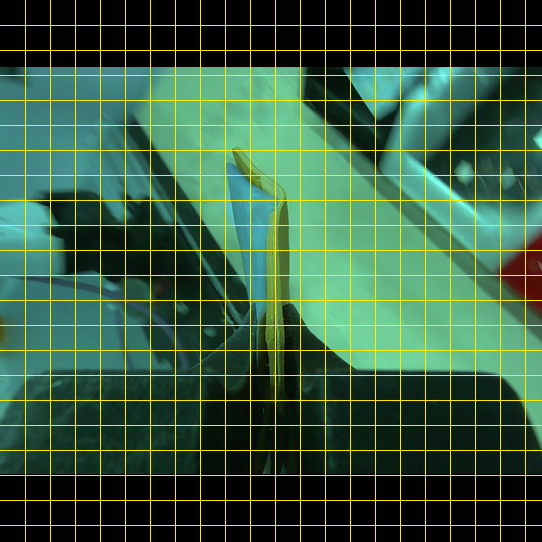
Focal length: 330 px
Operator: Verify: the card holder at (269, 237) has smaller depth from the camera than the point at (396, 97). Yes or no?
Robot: Yes
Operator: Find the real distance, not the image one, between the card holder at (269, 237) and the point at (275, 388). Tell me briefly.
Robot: I get 51 millimeters.
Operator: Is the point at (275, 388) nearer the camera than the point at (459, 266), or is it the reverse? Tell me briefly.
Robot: That would be the point at (275, 388).
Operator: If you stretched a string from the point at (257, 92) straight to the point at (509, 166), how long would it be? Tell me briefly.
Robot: Close to 293 millimeters.
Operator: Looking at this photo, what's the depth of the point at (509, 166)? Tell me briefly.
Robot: The depth is 247 millimeters.
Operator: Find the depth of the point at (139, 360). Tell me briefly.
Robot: I'd say 459 millimeters.
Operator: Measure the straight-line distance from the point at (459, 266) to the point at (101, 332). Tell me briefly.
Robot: About 493 millimeters.
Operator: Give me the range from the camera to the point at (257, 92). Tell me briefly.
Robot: The camera is 407 millimeters from the point at (257, 92).
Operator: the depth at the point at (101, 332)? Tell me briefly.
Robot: It's 509 millimeters away.
